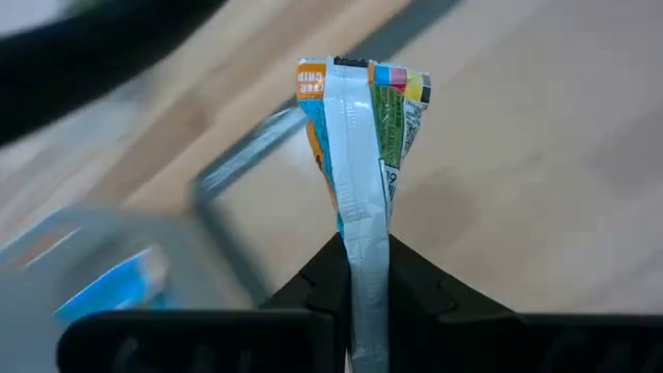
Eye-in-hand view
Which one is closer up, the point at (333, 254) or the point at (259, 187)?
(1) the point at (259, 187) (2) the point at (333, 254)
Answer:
2
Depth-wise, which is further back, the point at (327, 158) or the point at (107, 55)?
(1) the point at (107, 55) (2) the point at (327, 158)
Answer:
1
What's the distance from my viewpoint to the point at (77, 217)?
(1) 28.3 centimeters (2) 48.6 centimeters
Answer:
1
